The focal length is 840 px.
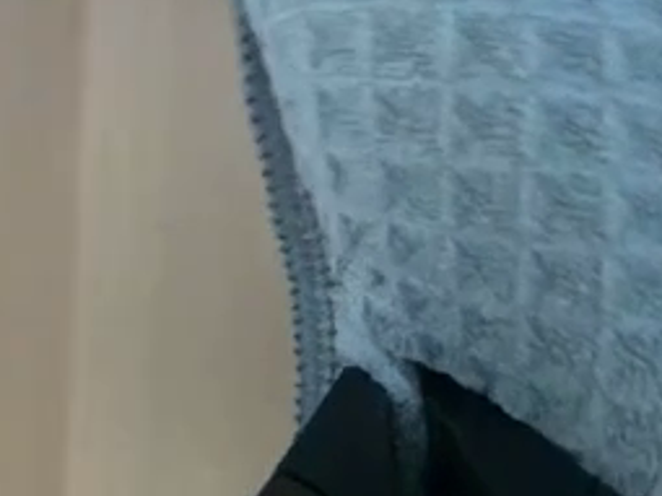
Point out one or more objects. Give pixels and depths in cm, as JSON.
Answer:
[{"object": "pale grey waffle-weave microfiber towel", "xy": [554, 136], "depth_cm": 9.2}]

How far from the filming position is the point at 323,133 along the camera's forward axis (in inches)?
3.78

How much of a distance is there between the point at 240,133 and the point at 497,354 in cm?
4.1

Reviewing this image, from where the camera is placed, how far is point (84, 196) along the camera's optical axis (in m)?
0.111

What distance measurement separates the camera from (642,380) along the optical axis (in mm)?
94

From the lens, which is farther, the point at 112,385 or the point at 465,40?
the point at 112,385

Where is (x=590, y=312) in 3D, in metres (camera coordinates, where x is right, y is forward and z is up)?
(0.029, 0.093, -0.007)

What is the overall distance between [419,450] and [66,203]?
0.196 feet

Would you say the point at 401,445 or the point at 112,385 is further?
the point at 112,385

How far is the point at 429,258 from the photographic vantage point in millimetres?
95

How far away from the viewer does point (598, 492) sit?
0.071m

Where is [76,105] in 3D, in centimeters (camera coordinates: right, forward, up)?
(-3.3, 11.0, 1.8)

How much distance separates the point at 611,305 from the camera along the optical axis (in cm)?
9.3

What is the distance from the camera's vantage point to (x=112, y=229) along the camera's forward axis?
4.36 inches

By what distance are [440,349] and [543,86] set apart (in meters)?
0.031

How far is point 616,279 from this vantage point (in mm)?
93
